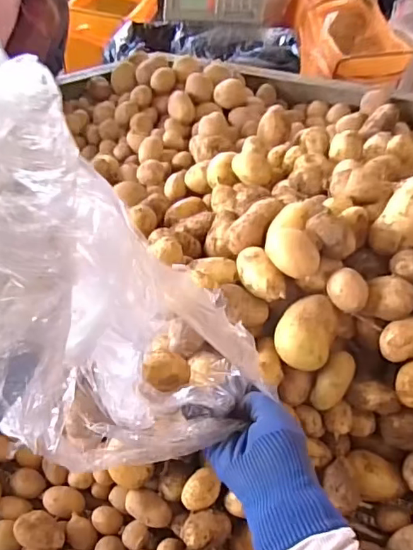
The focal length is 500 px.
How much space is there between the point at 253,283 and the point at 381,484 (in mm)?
254

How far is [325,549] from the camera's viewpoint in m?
0.313

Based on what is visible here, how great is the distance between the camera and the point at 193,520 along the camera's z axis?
45.3 cm

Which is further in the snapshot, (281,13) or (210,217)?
(281,13)

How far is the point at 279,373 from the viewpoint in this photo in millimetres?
519

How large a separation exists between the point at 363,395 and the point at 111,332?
1.046ft

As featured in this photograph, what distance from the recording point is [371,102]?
3.086 feet

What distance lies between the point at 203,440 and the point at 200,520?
0.361 ft

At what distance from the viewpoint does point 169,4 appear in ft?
4.928

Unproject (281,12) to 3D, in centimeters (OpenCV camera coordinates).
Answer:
(24.1, -89.2, 215.4)

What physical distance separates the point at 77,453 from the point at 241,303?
0.233 metres

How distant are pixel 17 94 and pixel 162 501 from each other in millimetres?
433

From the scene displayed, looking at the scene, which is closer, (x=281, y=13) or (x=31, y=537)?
(x=31, y=537)

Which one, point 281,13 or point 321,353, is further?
point 281,13

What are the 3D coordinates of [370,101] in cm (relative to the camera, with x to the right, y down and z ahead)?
(25.2, -25.6, 94.3)

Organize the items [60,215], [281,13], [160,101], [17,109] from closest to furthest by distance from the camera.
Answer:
[17,109] → [60,215] → [160,101] → [281,13]

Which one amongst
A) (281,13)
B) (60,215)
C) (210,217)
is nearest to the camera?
(60,215)

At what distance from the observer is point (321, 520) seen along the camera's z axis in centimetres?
33.9

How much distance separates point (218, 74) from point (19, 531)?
2.659 feet

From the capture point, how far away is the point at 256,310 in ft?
1.757

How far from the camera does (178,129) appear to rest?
90.6 cm

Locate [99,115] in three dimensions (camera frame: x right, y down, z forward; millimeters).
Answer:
(-192, -259, 936)

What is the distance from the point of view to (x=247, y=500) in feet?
1.204
